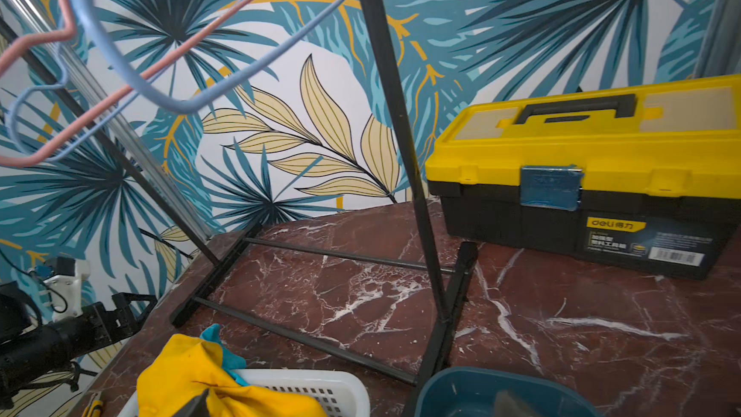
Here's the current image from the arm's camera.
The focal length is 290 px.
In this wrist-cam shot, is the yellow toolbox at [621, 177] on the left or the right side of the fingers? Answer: Right!
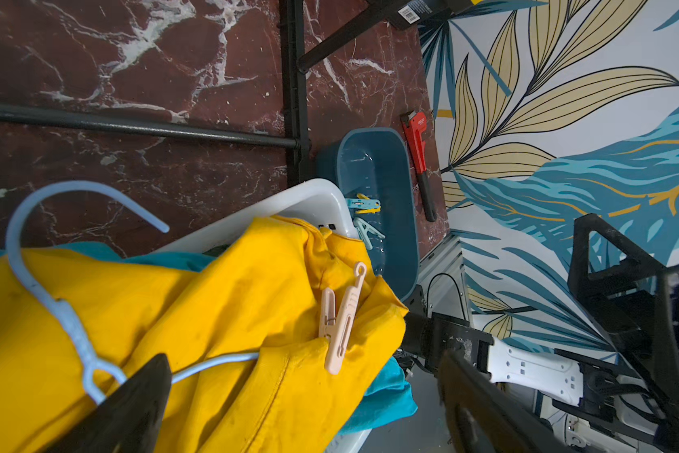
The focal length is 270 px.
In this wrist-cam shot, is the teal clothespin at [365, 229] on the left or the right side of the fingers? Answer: Right!
